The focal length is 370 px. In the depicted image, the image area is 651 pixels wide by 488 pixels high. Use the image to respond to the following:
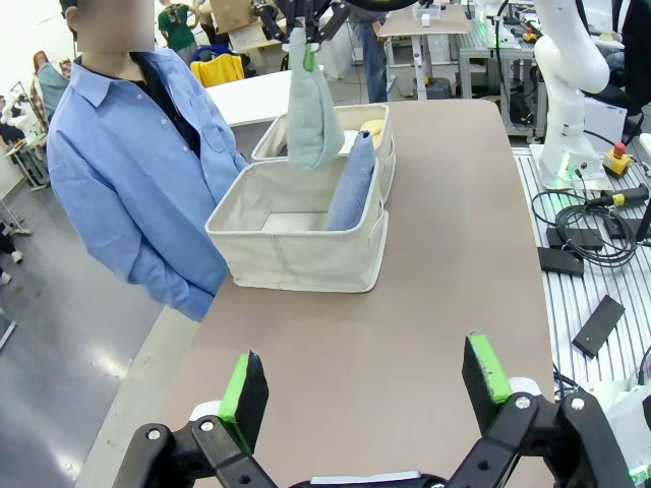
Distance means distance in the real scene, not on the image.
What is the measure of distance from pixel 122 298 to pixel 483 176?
2254 millimetres

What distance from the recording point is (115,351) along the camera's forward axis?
1.854 meters

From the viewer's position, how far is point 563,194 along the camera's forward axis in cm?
88.0

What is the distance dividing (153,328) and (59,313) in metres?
1.018

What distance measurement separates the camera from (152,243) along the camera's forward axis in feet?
2.591

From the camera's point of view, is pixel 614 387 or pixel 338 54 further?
pixel 338 54

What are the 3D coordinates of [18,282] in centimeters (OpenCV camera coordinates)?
(-291.4, 31.9, 263.9)

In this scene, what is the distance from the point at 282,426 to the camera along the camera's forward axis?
0.485 meters

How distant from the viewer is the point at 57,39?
3.383 m

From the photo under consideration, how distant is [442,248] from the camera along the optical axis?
0.657 metres

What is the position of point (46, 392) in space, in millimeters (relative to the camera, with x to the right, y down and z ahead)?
(-1732, 899, 1699)

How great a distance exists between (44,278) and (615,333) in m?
3.651

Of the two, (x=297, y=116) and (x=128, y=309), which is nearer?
(x=297, y=116)

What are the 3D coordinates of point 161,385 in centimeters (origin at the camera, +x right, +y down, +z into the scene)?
(-81.4, 68.5, 162.9)

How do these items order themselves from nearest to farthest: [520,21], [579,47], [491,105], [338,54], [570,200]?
[579,47] → [570,200] → [491,105] → [520,21] → [338,54]

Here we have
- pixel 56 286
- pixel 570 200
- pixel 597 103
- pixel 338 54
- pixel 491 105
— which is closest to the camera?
pixel 570 200

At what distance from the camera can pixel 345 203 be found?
0.629 m

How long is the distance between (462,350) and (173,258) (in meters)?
0.654

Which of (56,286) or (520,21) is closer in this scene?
(520,21)

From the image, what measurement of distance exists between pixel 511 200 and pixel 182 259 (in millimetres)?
751

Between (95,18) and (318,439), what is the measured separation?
761 millimetres

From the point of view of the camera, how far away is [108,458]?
1.344 metres

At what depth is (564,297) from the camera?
0.671 metres
